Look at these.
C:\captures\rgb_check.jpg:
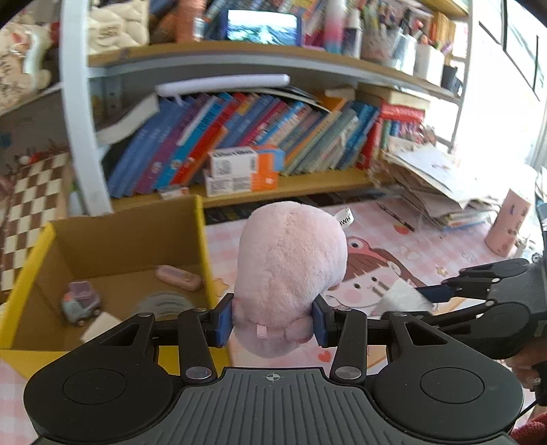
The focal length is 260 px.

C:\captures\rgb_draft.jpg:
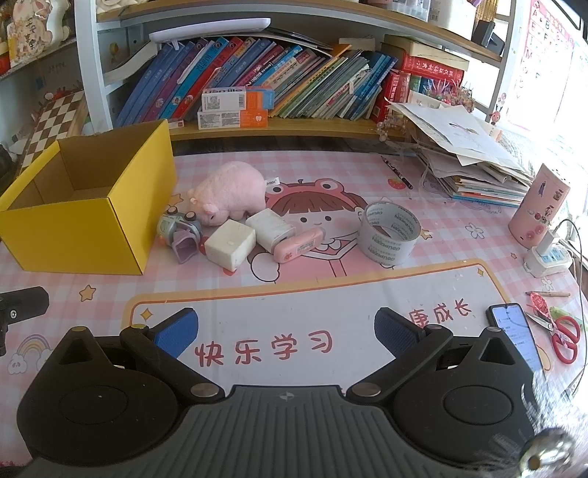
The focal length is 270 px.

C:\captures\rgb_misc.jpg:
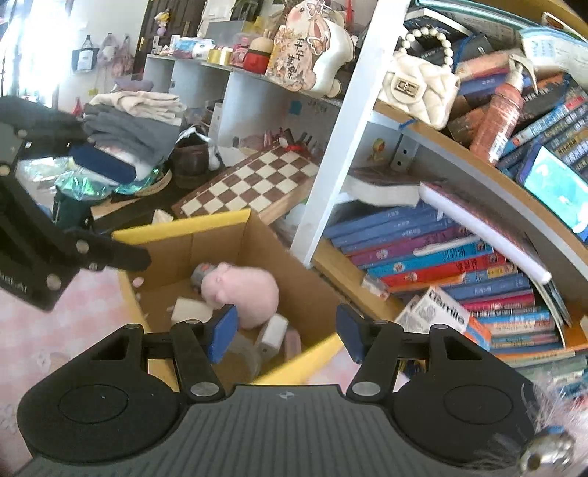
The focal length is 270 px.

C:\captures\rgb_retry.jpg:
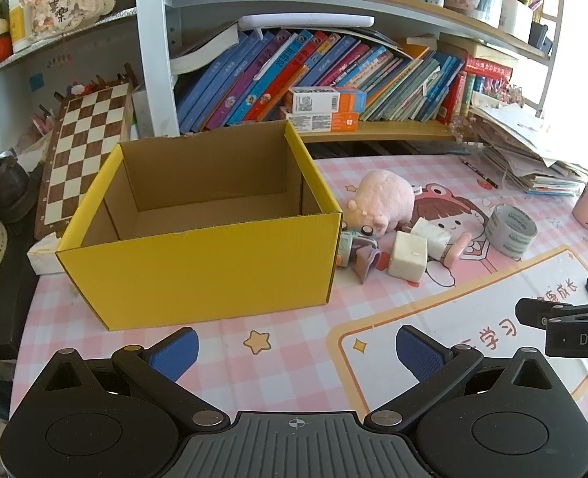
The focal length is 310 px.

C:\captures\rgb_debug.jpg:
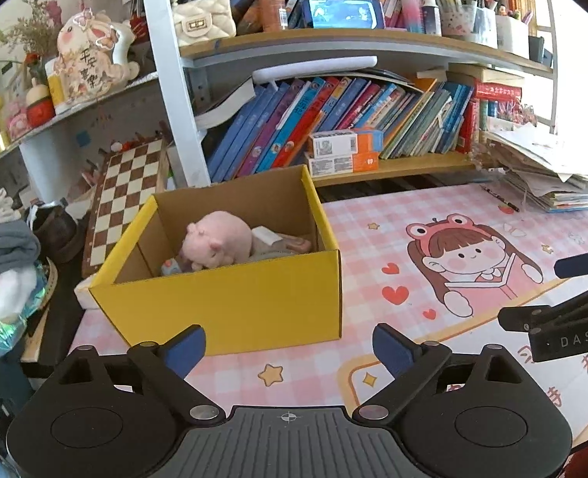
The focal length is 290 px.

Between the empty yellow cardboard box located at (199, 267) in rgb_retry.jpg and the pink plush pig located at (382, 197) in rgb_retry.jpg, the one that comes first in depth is the empty yellow cardboard box.
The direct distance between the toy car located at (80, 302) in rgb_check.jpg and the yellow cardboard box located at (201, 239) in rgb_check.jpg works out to 201 mm.
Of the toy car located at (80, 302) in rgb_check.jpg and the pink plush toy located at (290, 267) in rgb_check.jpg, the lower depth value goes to the pink plush toy.
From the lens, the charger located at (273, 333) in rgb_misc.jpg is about 338 mm away.
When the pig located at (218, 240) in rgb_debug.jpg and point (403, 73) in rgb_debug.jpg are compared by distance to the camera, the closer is the pig located at (218, 240) in rgb_debug.jpg.
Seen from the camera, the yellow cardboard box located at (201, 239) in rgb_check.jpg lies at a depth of 253 mm.
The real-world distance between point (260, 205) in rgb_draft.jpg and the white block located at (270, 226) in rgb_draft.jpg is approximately 48 mm.
